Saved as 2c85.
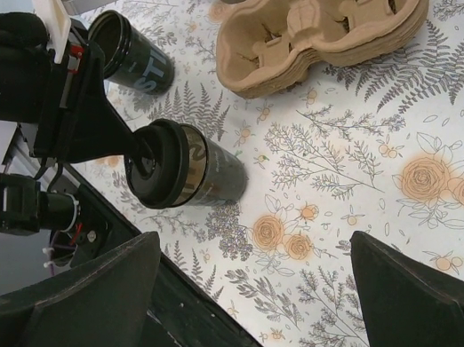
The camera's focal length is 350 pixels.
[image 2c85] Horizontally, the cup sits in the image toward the left.
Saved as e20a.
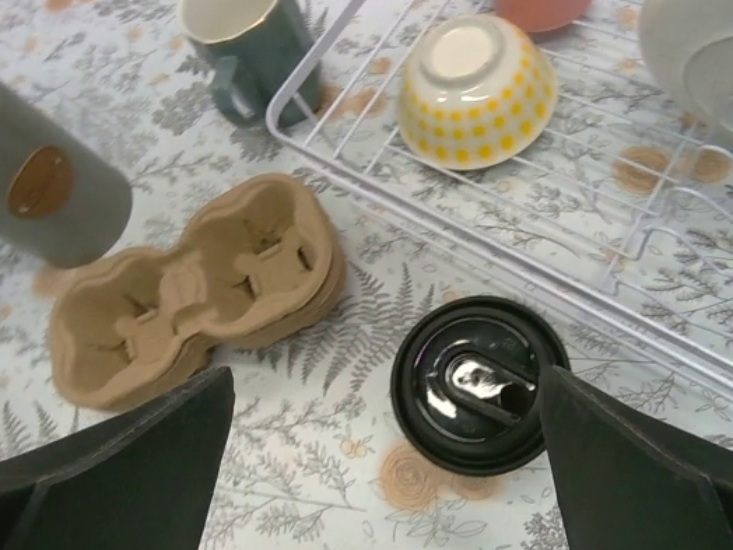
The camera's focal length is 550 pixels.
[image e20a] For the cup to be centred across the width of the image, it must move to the right.
